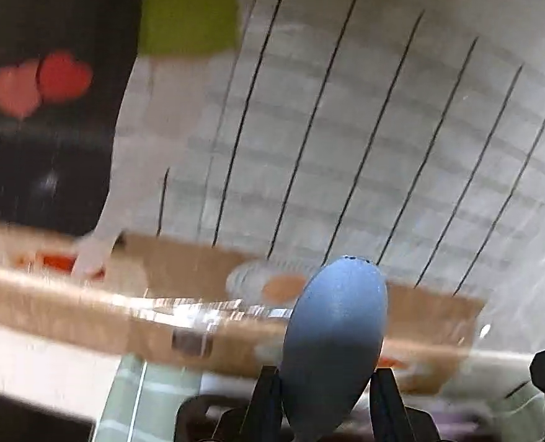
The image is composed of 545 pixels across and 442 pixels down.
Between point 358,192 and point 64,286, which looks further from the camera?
point 64,286

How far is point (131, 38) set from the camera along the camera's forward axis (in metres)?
0.204

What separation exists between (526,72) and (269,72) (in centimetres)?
17.6

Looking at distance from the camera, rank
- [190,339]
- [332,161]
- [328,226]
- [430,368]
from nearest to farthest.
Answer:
[332,161], [328,226], [190,339], [430,368]

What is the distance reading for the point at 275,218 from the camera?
262mm

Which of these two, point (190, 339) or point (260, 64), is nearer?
point (260, 64)

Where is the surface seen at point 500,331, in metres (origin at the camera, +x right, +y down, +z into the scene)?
(0.225, 0.105, 0.318)

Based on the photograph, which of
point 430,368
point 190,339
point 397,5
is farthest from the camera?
point 430,368

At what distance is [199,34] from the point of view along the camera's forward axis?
206mm

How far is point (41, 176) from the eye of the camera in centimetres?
24.1

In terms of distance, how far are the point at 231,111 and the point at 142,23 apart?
0.081 meters

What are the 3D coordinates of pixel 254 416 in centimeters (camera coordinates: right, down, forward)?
(-0.6, 5.2, 9.2)

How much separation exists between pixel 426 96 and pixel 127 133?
0.192 metres

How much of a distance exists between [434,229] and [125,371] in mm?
267

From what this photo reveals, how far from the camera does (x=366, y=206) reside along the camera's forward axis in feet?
0.850

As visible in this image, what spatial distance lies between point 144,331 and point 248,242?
0.115m

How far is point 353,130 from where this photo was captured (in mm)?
235

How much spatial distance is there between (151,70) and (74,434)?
0.821 ft

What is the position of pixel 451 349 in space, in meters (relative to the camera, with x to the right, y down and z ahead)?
(0.168, 0.119, 0.316)

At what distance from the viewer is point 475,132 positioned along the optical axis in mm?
233

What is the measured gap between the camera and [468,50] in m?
0.207

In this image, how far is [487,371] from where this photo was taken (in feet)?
1.072
